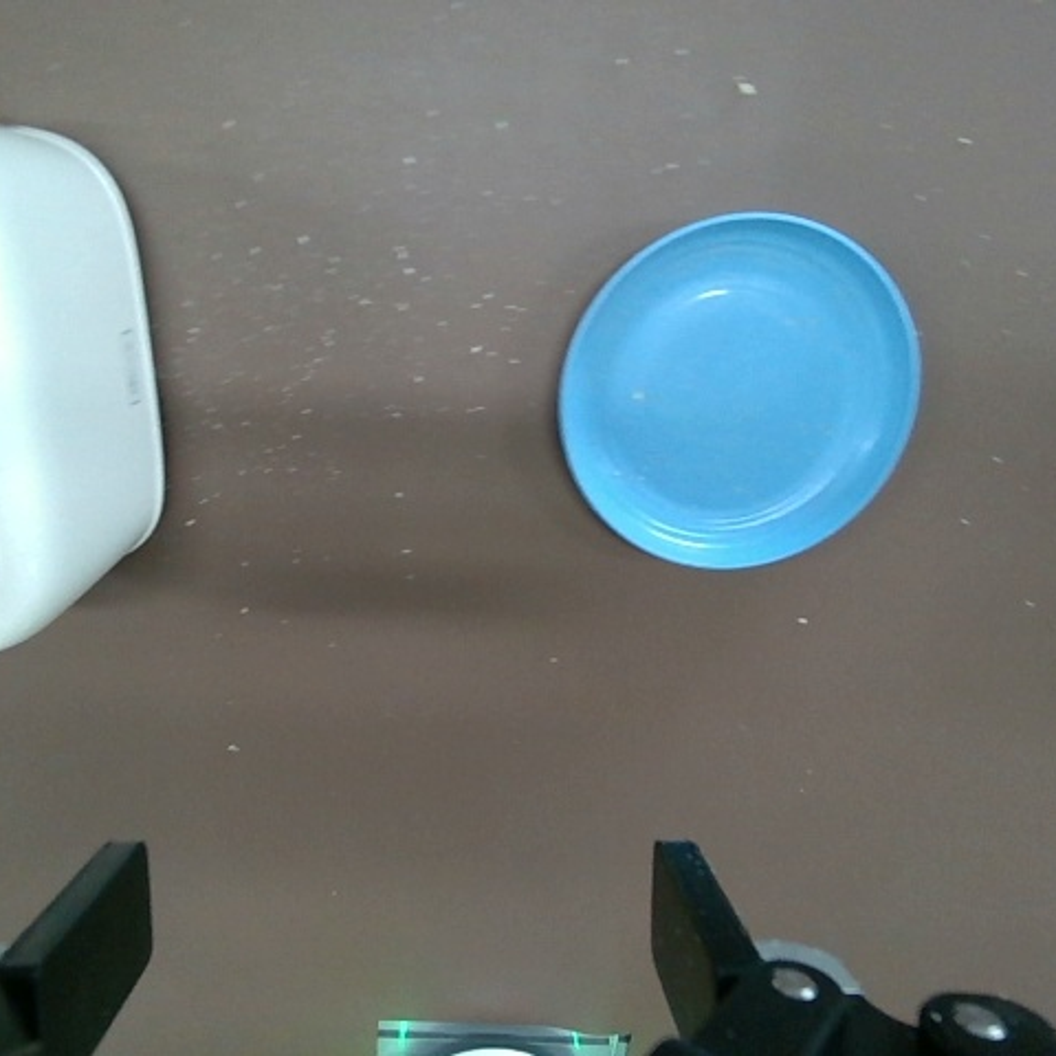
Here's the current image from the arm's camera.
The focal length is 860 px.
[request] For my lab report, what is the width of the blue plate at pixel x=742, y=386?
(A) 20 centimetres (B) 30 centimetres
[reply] A
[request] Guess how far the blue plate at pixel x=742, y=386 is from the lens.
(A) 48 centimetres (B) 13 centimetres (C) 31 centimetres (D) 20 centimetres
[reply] A
